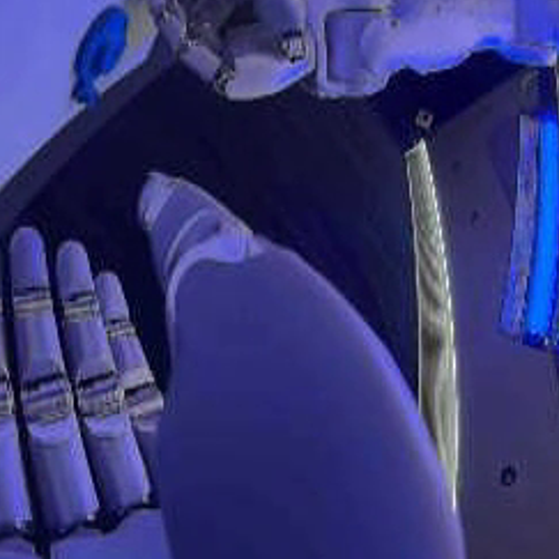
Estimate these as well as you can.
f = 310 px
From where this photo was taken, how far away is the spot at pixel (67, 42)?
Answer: The depth is 17.1 centimeters.
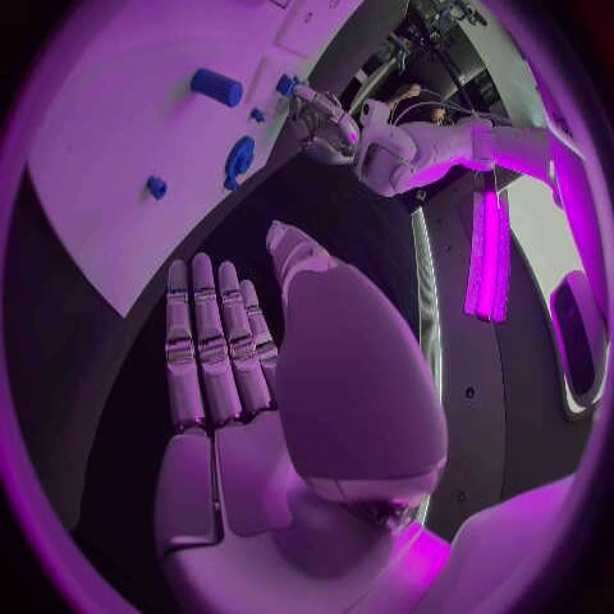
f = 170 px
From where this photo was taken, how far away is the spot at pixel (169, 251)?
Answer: The depth is 20.2 centimeters.
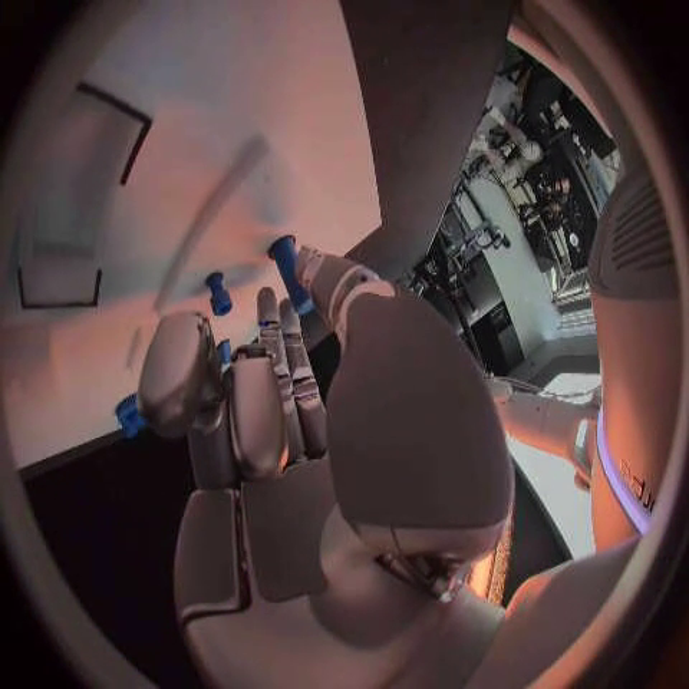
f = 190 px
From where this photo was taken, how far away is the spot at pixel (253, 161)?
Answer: The depth is 7.0 centimeters.
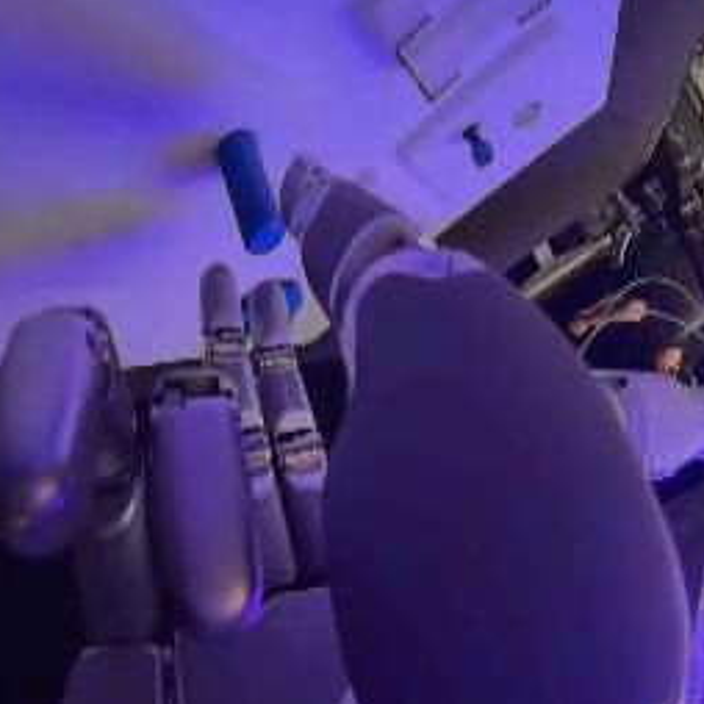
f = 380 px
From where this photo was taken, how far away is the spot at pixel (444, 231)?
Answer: The depth is 35.2 centimeters.
